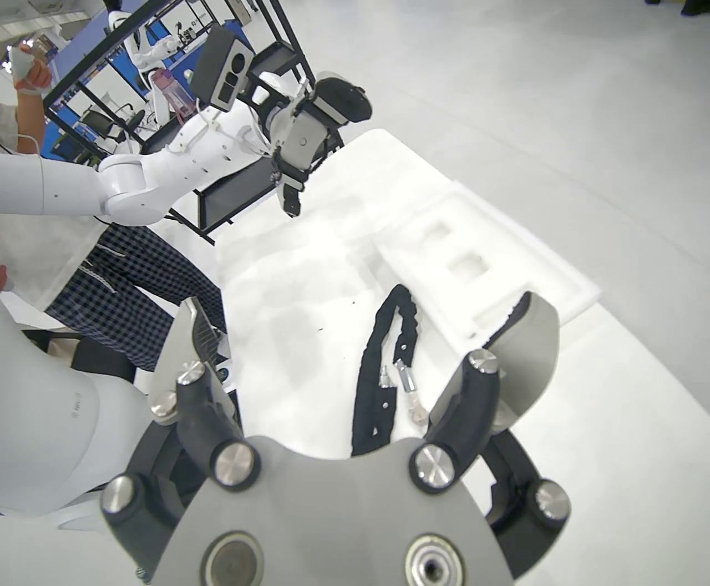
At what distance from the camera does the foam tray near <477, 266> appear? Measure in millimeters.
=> 429 mm.
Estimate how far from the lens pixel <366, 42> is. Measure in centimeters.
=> I'd say 255.5 cm.
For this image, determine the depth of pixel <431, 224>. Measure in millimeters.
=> Maybe 495 mm.
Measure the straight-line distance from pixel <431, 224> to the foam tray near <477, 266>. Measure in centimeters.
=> It's about 11.9 cm.
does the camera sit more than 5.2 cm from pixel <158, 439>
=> yes
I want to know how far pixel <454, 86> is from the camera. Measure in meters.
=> Around 1.722 m.
